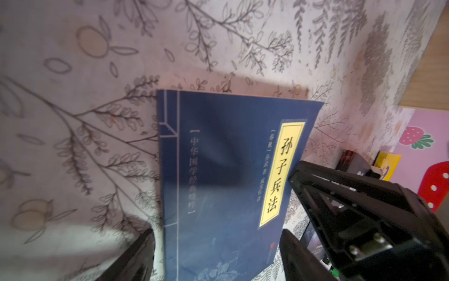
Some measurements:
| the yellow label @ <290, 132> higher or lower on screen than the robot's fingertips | Higher. |
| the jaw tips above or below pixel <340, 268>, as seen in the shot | Above. |
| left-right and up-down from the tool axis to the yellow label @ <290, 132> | Right by 60 mm / up by 38 mm. |
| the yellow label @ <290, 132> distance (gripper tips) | 93 mm. |
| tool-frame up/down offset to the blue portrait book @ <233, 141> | Up by 45 mm. |
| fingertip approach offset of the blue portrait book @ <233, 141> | 30 mm. |
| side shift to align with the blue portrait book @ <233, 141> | Right by 9 mm. |
